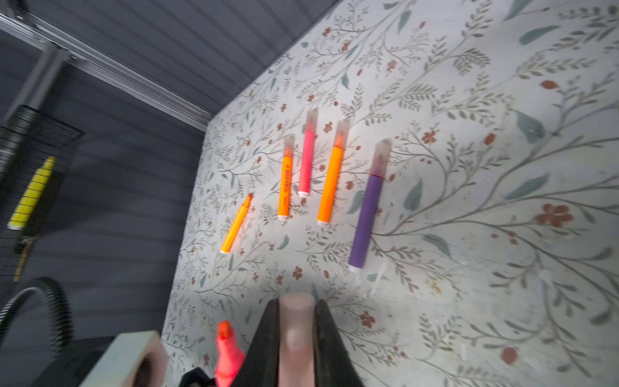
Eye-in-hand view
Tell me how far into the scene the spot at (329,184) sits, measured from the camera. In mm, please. roughly 279 millimeters
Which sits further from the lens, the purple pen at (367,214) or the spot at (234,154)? the spot at (234,154)
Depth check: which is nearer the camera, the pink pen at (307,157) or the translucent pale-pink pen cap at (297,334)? the translucent pale-pink pen cap
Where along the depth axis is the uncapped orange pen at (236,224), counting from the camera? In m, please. roughly 0.41 meters
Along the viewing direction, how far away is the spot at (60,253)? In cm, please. roughly 48 centimeters
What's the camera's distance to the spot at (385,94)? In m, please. roughly 0.27 meters
